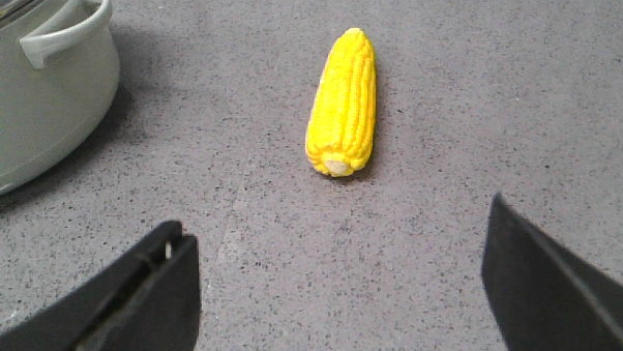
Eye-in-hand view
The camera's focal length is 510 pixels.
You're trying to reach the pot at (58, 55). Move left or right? Hmm, left.
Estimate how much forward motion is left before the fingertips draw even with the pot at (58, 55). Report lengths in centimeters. Still 24.7 centimeters.
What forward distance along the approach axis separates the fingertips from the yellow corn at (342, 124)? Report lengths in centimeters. 25.1 centimeters more.
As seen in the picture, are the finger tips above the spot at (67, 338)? Yes.
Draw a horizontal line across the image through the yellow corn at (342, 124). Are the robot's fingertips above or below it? In the image, the robot's fingertips are below the yellow corn at (342, 124).
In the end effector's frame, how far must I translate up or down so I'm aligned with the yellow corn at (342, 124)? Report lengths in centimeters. Go 6.9 centimeters down.
